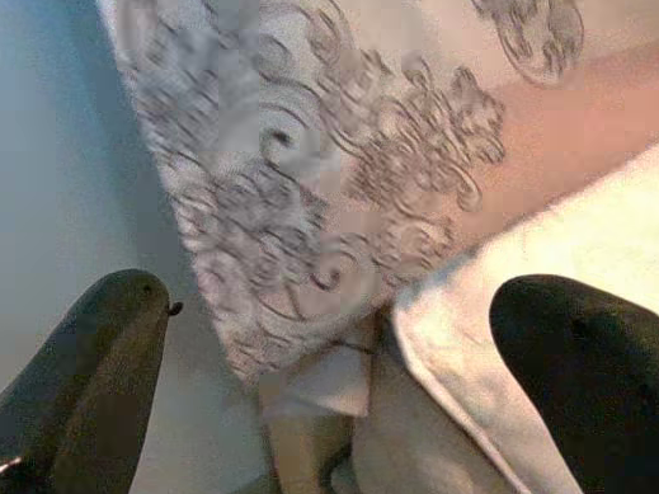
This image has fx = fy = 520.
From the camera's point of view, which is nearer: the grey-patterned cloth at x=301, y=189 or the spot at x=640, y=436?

That's the spot at x=640, y=436.

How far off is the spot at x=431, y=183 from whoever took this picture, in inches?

About 13.1 in.

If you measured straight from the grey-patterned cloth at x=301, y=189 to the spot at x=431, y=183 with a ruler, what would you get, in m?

The distance is about 0.092 m.

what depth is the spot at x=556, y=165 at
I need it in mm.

It's 404 mm away.

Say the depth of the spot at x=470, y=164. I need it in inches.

14.0 in, roughly.

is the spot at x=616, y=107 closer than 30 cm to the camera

nope

